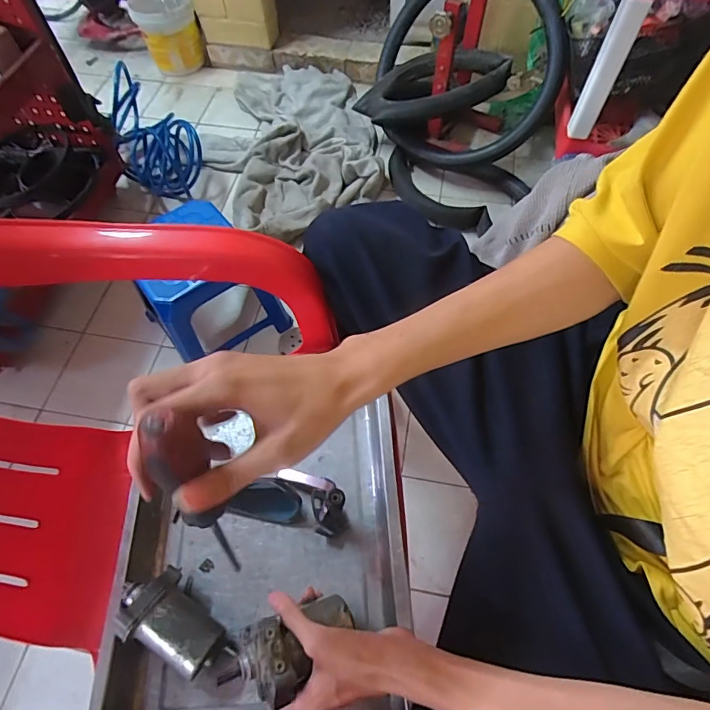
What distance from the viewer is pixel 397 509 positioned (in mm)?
463

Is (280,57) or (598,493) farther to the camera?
(280,57)

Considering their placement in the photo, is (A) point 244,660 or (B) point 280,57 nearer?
(A) point 244,660

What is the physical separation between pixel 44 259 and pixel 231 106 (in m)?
1.364

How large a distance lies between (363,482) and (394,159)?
110.0cm

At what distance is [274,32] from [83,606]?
1.840 meters

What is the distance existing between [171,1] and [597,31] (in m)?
1.376

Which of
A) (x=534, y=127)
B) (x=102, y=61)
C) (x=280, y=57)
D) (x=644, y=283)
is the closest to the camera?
(x=644, y=283)

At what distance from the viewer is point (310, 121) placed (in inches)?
58.27

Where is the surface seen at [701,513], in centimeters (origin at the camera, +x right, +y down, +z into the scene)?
(20.4, 9.4, 26.6)

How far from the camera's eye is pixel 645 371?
1.178 feet

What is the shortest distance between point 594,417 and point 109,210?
1332mm

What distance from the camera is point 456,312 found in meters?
0.317

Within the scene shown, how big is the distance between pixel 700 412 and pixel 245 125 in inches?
62.49

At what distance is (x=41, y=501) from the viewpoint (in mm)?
492

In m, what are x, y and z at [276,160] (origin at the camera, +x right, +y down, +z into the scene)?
(-0.238, -0.590, 1.368)

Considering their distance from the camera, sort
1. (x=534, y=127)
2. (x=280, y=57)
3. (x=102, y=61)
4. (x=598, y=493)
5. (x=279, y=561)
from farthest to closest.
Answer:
(x=102, y=61), (x=280, y=57), (x=534, y=127), (x=279, y=561), (x=598, y=493)

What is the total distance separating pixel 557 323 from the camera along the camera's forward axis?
35.0 centimetres

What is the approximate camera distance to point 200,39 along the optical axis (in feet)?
5.331

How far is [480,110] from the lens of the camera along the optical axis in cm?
143.9

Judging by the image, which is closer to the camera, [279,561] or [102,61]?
[279,561]

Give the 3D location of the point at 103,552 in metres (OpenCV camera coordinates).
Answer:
(-0.292, 0.229, 0.526)

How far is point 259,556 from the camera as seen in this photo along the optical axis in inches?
19.47
